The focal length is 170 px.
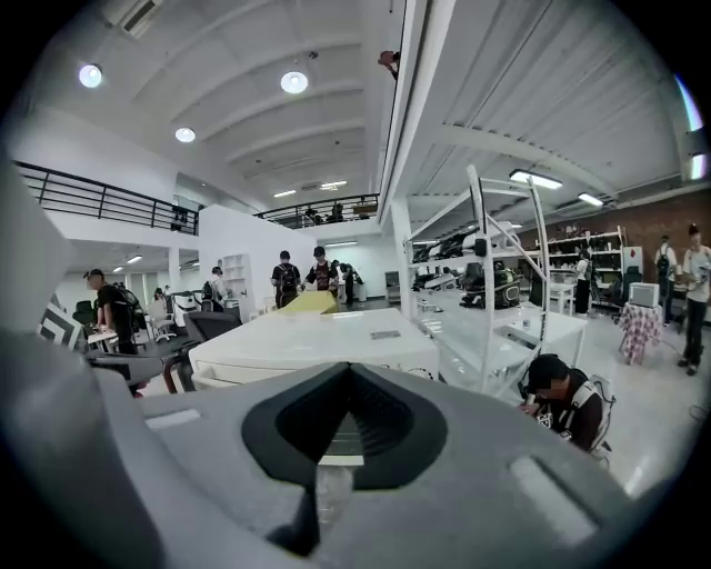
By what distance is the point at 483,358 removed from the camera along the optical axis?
33.64 inches

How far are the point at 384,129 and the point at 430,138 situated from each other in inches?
131.06

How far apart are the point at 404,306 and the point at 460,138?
2515 millimetres

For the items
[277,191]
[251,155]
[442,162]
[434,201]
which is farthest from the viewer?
[277,191]

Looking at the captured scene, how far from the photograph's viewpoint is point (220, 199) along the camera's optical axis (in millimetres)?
5301

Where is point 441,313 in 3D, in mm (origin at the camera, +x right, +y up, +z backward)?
(1411, -544, -2510)

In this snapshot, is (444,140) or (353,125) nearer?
(444,140)

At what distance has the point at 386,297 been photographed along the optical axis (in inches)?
225.26

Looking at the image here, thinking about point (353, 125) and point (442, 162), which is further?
point (353, 125)

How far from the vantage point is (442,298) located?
1675 millimetres

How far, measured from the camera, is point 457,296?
1.656 metres

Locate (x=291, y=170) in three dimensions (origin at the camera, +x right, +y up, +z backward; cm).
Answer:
(-247.8, 435.0, -573.7)

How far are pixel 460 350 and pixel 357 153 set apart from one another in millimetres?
6679

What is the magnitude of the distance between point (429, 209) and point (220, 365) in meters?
4.150

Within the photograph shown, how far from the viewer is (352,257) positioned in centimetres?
565.0

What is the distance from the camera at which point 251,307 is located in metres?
3.743

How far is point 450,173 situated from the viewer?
2.226 metres

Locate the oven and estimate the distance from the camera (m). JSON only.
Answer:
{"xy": [301, 347], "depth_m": 0.249}
